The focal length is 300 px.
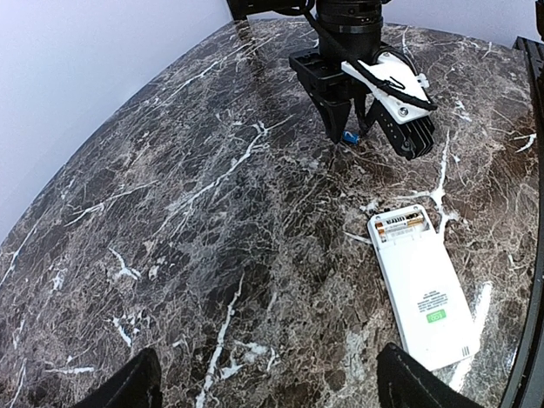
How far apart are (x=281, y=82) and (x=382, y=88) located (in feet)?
0.876

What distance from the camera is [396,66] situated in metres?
0.216

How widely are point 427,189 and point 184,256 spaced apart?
0.249m

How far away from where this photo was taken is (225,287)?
25.5 centimetres

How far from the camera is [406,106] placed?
20.0 cm

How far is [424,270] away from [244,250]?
0.159 metres

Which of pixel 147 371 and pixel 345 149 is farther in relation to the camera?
pixel 345 149

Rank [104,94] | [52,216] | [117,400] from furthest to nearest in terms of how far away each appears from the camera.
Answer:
[104,94] → [52,216] → [117,400]

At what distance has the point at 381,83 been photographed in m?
0.198

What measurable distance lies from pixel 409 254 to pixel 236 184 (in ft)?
0.636

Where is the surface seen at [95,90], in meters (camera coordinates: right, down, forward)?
(-0.366, -0.237, 0.516)

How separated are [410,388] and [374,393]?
13.5 cm

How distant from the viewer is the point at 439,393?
0.191 feet

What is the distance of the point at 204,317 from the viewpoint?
0.794ft

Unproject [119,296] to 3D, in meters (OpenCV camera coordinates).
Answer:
(-0.159, 0.097, 0.275)

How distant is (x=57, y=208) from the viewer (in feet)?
1.310

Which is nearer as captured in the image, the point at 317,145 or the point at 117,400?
the point at 117,400

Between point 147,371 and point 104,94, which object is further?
point 104,94

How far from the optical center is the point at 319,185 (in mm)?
298

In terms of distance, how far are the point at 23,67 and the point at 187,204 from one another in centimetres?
43.8

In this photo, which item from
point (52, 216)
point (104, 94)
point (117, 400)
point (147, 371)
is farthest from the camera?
point (104, 94)

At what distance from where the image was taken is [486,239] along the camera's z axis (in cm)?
21.7

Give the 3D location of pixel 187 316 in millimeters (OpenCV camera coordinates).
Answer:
(-75, 100, 246)
